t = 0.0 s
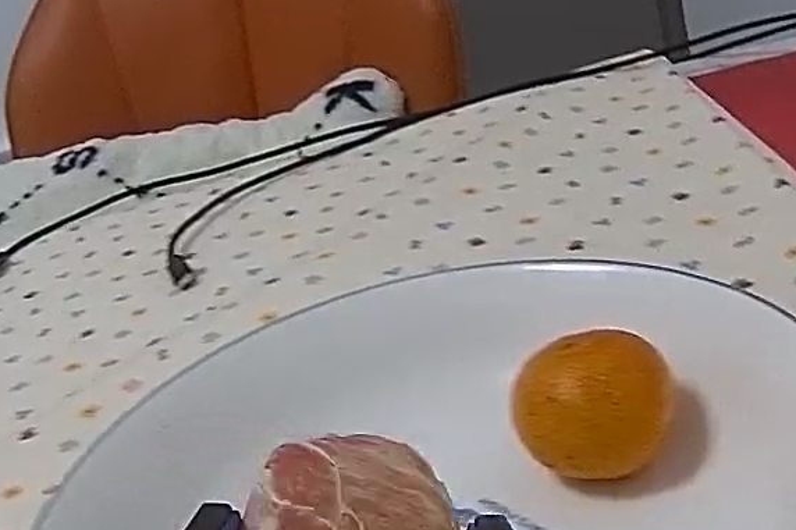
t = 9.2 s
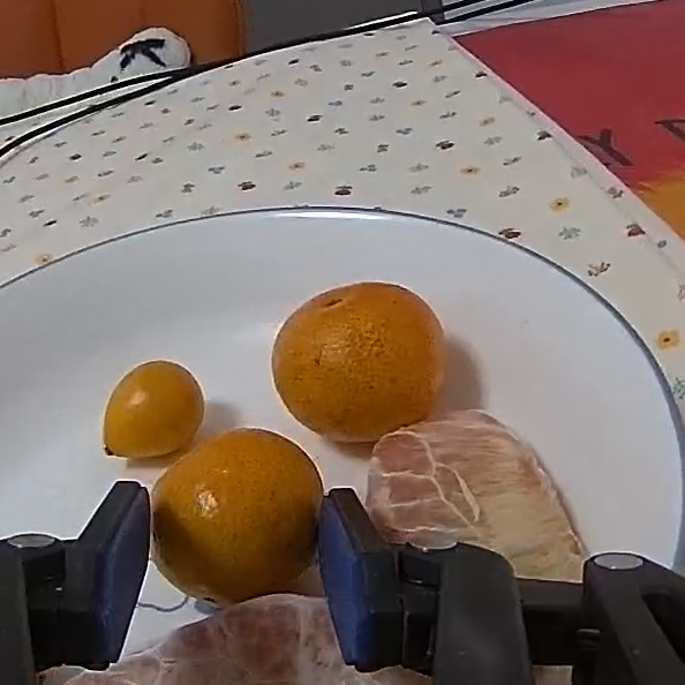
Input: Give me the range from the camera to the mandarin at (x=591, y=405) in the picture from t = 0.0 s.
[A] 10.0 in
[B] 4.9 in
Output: [A] 10.0 in
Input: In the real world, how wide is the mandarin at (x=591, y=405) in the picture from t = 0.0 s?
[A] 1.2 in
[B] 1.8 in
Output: [B] 1.8 in
